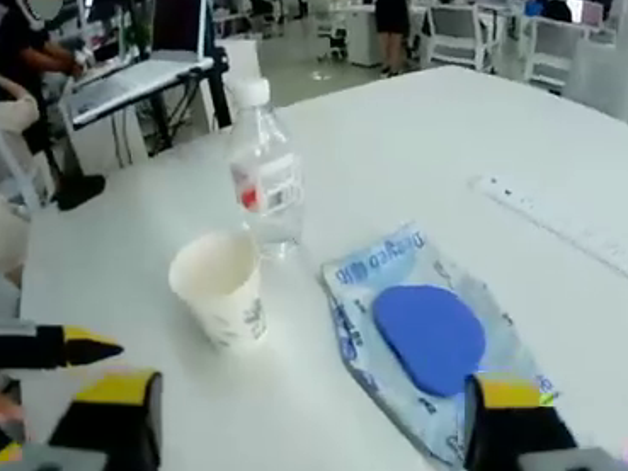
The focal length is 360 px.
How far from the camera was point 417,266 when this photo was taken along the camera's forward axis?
31.5 centimetres

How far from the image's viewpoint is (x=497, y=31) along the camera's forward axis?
8.930ft

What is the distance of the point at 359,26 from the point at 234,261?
418.2cm

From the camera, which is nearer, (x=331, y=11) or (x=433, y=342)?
(x=433, y=342)

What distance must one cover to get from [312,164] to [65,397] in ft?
1.442

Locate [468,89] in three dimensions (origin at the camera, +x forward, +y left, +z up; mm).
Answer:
(770, -385, 358)

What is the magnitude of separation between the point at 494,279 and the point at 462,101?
0.542 metres

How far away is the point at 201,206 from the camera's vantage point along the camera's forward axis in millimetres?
461

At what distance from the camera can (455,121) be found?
607mm

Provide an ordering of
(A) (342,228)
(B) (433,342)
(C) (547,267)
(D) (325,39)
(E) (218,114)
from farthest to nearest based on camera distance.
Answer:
(D) (325,39), (E) (218,114), (A) (342,228), (C) (547,267), (B) (433,342)

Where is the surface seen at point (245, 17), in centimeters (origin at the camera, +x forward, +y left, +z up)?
(475.5, 105.9, 339.3)

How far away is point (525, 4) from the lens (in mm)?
2981

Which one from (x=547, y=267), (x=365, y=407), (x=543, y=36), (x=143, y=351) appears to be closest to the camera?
(x=365, y=407)

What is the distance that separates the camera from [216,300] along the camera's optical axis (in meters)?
0.224

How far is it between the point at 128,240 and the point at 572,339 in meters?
0.502

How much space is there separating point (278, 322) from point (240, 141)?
6.24 inches

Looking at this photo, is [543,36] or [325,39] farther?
[325,39]

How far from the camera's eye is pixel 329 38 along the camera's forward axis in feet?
13.757

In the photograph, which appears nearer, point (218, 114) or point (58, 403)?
point (58, 403)

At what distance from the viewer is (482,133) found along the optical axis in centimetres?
56.1

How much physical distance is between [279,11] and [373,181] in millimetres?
5609

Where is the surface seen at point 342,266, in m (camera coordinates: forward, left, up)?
(0.323, -0.026, -0.028)

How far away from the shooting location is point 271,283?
1.111 feet
